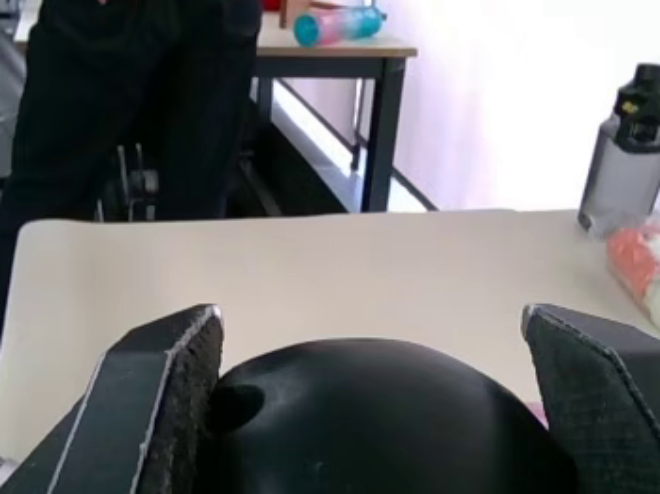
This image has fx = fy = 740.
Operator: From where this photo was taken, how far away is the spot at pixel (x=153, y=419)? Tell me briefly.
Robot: The z-distance from the camera to the spot at pixel (x=153, y=419) is 6.8cm.
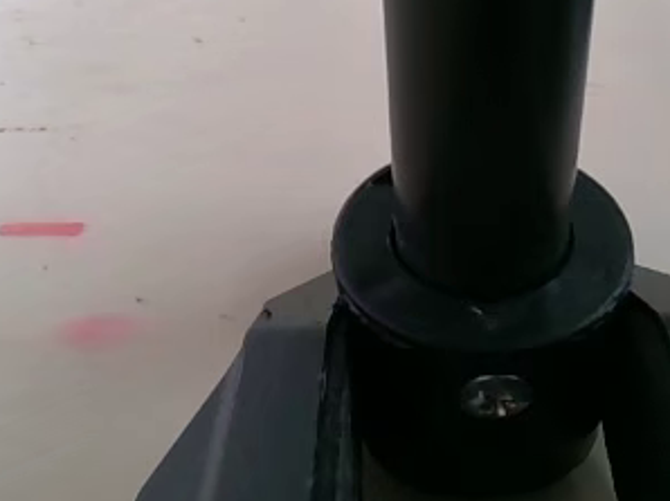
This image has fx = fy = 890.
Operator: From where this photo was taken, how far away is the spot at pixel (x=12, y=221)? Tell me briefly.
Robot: The z-distance from the camera to the spot at pixel (x=12, y=221) is 12.7cm.
